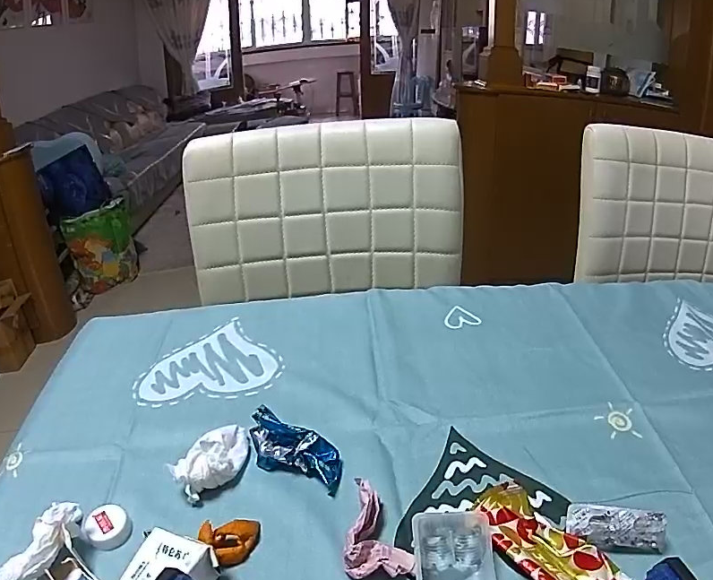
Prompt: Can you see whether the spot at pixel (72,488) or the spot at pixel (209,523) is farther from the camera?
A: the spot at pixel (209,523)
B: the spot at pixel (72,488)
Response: B

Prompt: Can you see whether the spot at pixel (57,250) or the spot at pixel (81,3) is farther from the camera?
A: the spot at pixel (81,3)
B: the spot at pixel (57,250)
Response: A

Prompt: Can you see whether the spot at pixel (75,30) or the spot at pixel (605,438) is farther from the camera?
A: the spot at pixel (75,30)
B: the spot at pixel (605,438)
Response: A

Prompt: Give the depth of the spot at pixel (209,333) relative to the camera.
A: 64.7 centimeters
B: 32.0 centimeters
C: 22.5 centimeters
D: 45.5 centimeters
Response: A

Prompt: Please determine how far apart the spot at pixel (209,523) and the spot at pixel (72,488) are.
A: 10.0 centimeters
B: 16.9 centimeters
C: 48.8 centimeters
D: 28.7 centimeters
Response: B

